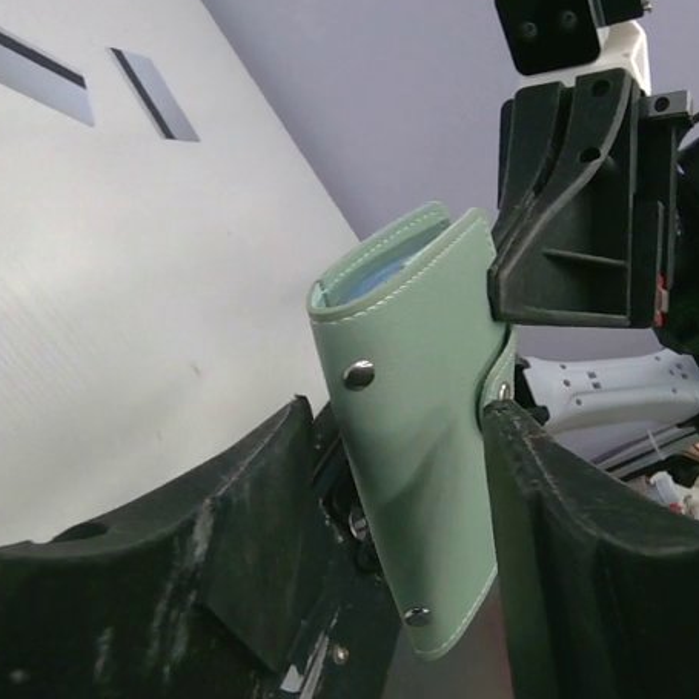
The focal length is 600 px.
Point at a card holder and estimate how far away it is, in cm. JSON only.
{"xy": [415, 354], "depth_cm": 14.3}
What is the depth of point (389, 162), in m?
0.749
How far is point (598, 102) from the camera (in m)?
0.228
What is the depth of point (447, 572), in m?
0.160
